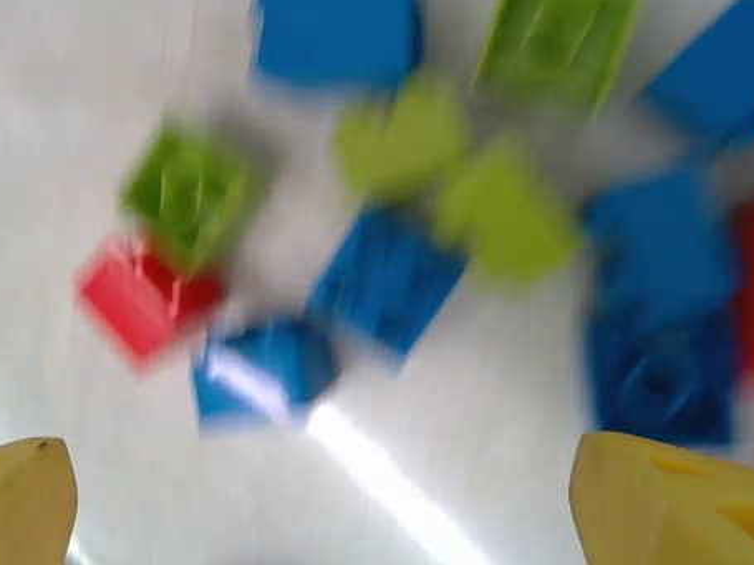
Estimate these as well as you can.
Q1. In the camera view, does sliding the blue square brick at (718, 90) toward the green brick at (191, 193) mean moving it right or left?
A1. Left.

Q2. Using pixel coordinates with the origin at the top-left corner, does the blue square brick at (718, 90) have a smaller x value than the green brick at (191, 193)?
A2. No.

